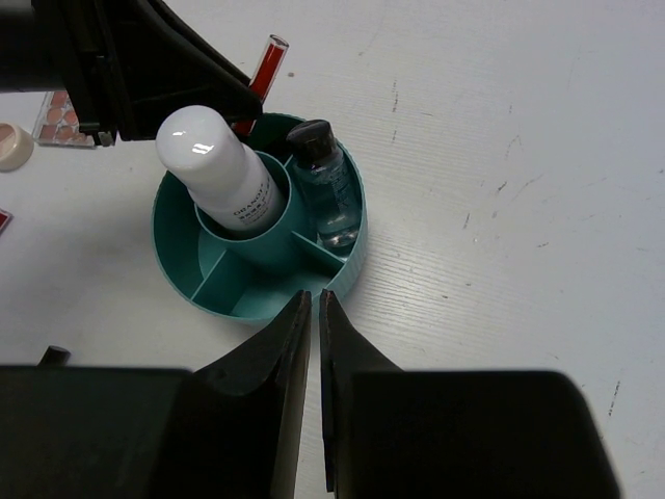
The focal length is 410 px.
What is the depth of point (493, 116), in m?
0.372
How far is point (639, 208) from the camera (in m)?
0.335
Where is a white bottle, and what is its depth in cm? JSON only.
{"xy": [223, 172], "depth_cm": 19.7}
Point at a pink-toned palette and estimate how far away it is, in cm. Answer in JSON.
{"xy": [60, 116], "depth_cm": 43.0}
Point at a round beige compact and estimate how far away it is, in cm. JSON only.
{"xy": [12, 146], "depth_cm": 41.3}
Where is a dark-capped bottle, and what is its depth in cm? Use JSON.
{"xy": [324, 187], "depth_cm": 27.5}
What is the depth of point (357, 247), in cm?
26.2
